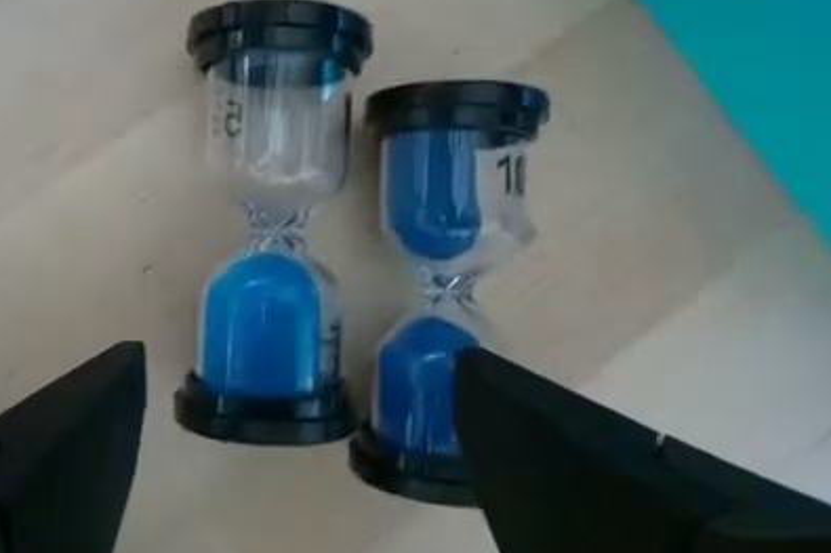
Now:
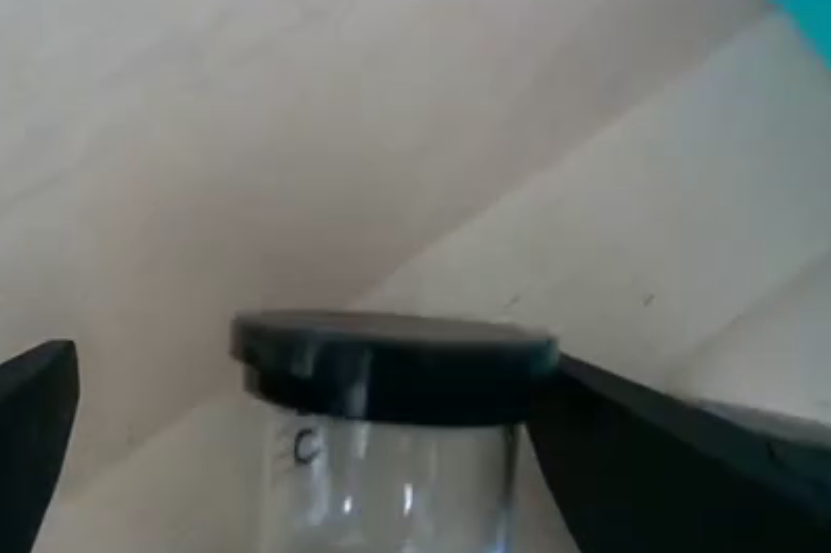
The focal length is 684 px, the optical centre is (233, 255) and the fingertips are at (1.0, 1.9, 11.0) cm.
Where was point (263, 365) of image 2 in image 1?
[207, 34]
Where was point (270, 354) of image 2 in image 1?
[212, 20]
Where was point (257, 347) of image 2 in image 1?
[204, 26]
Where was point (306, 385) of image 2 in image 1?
[226, 32]
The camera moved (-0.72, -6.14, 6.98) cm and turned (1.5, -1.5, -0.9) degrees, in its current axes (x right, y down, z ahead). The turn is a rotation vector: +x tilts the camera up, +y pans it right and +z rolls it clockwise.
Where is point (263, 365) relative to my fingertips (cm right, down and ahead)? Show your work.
Same point in image 1: (207, 34)
Lens distortion: small
Corrected for the turn = (207, 34) rotated by (-1.5, 1.5, 0.9) degrees = (228, 54)
Parallax in y = 54 - 365 = -311 px
Pixels from centre = 54 - 255 = -201 px
Depth = (focal length * move down - pixels from centre * move ahead) / parallax = (684 * (-6.14) - (-201) * 6.98) / (-311) = (-4199.76 - (-1402.98)) / (-311) = -2796.78 / (-311) = 9.0 cm
Right of the camera = (x - centre x) * depth / focal length = (263 - 233) * 9.0 / 684 = 0.4 cm
Down from the camera = (y - centre y) * depth / focal length = (365 - 255) * 9.0 / 684 = 1.4 cm
Offset = (right, down, depth) - fingertips = (0.4, 1.4, 9.0) - (1.0, 1.9, 11.0) = (-0.6, -0.5, -2.0) cm
Would closing now pinch that exact spot? maybe
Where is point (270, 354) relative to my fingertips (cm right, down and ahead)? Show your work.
Same point in image 1: (212, 20)
Lens distortion: small
Corrected for the turn = (212, 20) rotated by (-1.5, 1.5, 0.9) degrees = (234, 40)
Parallax in y = 40 - 354 = -314 px
Pixels from centre = 40 - 255 = -215 px
Depth = (focal length * move down - pixels from centre * move ahead) / parallax = (684 * (-6.14) - (-215) * 6.98) / (-314) = (-4199.76 - (-1500.7)) / (-314) = -2699.06 / (-314) = 8.6 cm
Right of the camera = (x - centre x) * depth / focal length = (270 - 233) * 8.6 / 684 = 0.5 cm
Down from the camera = (y - centre y) * depth / focal length = (354 - 255) * 8.6 / 684 = 1.2 cm
Offset = (right, down, depth) - fingertips = (0.5, 1.2, 8.6) - (1.0, 1.9, 11.0) = (-0.5, -0.7, -2.4) cm
Would closing now pinch that exact spot? maybe
